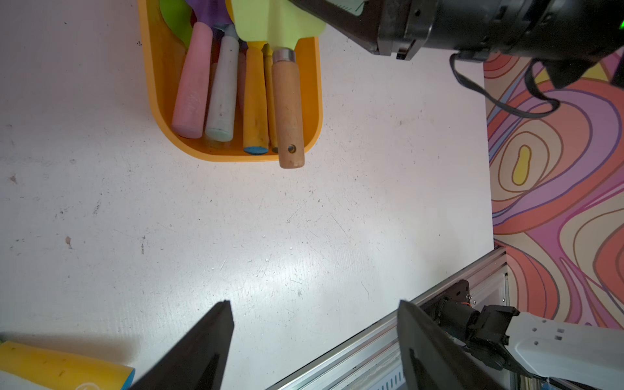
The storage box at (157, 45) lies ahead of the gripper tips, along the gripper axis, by 6.6 inches.
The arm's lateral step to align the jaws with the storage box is 5.5 inches left.
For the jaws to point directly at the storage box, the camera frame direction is up.
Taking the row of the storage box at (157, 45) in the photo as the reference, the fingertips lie below it.
